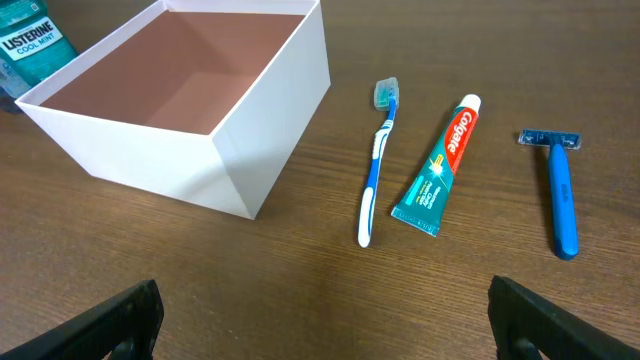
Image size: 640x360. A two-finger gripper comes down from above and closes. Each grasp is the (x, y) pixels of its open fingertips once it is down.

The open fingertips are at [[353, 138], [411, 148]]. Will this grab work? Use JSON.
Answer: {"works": true}

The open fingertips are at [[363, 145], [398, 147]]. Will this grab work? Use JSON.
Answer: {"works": true}

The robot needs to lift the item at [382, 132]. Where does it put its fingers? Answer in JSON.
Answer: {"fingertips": [[361, 153], [397, 154]]}

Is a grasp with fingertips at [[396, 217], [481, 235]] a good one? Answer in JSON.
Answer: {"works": false, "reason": "finger_hits_object"}

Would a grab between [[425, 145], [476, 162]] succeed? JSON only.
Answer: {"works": true}

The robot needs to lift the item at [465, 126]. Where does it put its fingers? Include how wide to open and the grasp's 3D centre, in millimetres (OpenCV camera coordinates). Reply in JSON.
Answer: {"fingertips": [[420, 151], [473, 169]], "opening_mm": 45, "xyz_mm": [107, -15, 268]}

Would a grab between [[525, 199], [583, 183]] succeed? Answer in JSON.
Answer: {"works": true}

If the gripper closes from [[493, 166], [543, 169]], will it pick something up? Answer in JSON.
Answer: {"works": false, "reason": "finger_hits_object"}

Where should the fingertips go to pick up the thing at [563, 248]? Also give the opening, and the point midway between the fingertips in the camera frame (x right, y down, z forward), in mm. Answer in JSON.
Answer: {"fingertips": [[528, 187], [582, 188]], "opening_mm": 35, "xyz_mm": [176, 7, 237]}

